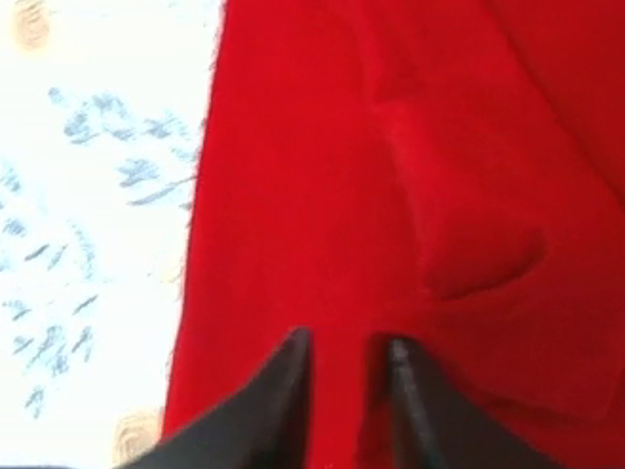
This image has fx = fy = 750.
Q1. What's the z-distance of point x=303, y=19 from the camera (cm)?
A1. Roughly 19 cm.

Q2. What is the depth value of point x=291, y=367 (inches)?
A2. Point x=291, y=367 sits about 5 in away.

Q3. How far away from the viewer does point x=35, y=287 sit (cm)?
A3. Somewhere near 29 cm.

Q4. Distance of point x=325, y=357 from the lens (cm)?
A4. I'd estimate 19 cm.

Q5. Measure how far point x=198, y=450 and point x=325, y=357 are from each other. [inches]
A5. Around 4 in, point to point.

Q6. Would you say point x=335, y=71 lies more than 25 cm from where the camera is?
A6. No

